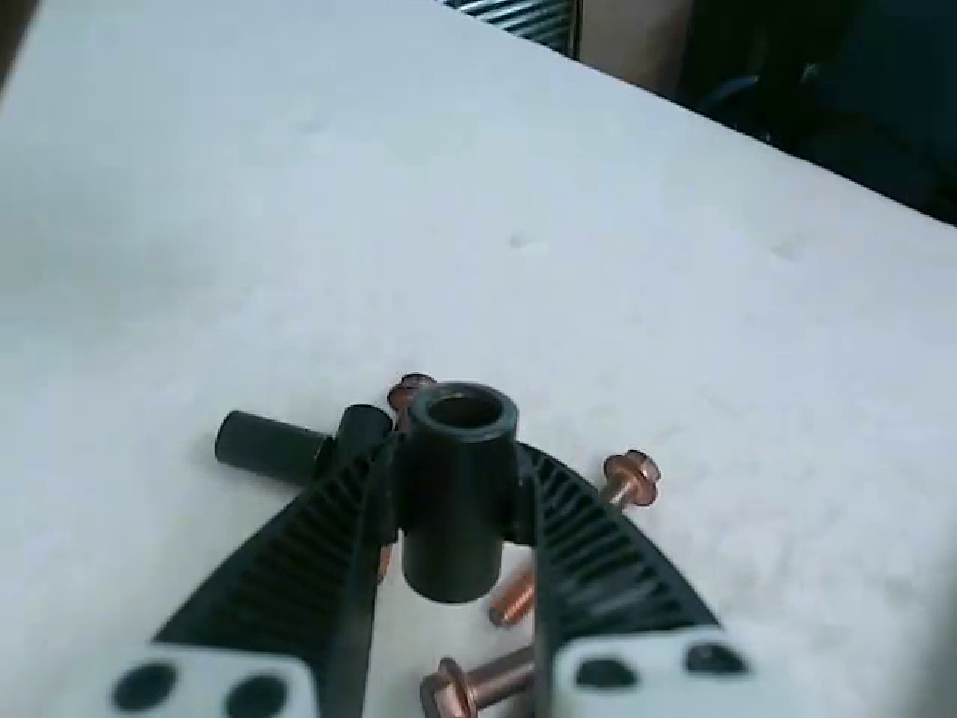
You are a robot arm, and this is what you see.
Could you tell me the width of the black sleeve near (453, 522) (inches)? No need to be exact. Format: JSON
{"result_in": 1}
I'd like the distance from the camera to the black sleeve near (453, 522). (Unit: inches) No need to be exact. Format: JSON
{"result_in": 5}
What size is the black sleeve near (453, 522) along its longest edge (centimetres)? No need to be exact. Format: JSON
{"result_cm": 4}
